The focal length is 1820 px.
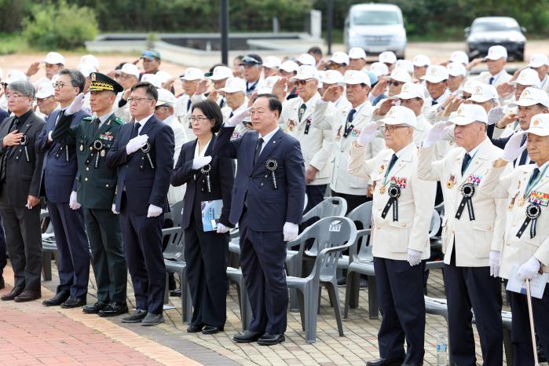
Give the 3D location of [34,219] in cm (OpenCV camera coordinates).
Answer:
(-243, 37, 1849)

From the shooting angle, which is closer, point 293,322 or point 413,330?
point 413,330

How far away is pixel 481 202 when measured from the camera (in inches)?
507

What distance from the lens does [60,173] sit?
17.7m

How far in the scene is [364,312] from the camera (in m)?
17.3

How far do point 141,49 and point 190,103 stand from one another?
44.2 metres

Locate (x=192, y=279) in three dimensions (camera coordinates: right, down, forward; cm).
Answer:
(-71, 85, 1596)

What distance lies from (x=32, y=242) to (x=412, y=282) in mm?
5897

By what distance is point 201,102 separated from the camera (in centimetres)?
1584

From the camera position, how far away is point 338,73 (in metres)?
20.4

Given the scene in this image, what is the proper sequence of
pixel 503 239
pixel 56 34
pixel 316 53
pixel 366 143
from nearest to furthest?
pixel 503 239
pixel 366 143
pixel 316 53
pixel 56 34

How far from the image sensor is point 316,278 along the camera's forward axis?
602 inches

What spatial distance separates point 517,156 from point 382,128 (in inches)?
182

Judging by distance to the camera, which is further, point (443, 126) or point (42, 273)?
point (42, 273)

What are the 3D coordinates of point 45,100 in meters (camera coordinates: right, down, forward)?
(-2.35, -0.85, 18.77)

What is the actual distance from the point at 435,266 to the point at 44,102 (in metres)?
4.90

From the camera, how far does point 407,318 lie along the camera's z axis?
1360 cm

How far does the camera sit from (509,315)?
13647mm

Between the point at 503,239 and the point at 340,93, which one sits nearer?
the point at 503,239

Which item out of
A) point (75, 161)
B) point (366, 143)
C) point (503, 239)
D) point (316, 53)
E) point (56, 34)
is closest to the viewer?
point (503, 239)

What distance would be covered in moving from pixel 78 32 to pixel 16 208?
166 feet

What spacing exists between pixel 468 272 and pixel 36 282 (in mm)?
6613

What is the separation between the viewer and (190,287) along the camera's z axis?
16028 mm
